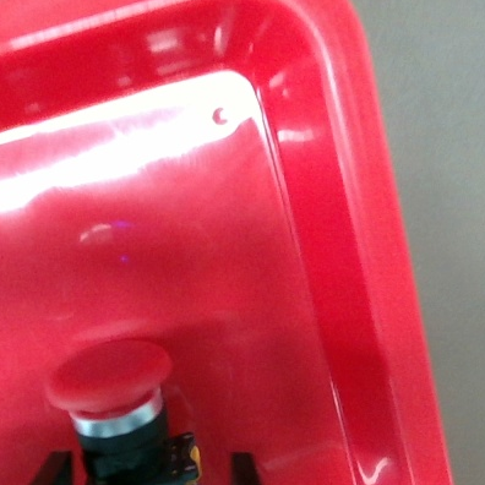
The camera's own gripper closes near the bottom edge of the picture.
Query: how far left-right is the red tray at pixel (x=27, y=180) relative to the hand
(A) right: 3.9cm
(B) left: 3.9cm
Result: (B)
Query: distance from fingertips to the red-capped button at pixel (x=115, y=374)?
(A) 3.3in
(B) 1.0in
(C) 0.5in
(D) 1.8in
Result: (D)
